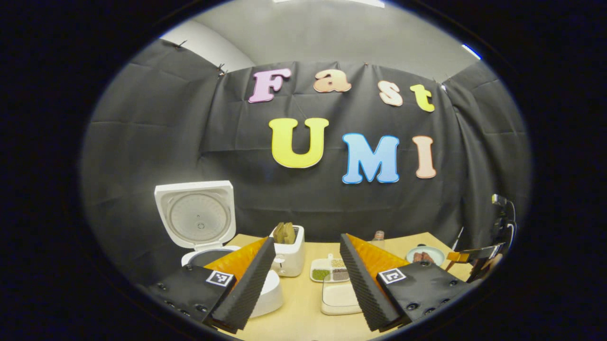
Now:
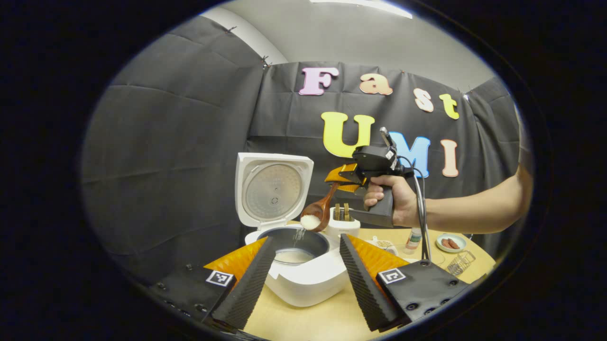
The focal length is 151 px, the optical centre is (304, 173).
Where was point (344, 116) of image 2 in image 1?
[293, 122]
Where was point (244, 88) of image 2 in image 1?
[195, 102]
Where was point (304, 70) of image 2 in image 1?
[256, 75]
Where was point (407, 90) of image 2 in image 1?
[370, 84]
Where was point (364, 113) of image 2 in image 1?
[317, 116]
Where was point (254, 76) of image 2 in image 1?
[206, 88]
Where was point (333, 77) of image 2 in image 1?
[284, 79]
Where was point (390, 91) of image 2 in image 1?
[348, 86]
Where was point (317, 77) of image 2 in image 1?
[268, 81]
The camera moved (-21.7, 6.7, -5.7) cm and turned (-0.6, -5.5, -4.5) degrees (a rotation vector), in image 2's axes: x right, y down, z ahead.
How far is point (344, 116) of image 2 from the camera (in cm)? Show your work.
Same point in image 1: (293, 122)
Lens distortion: too large to triangulate
Depth ≈ 91.8 cm
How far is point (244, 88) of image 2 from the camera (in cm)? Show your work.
Same point in image 1: (195, 102)
Lens distortion: too large to triangulate
Depth ≈ 86.7 cm
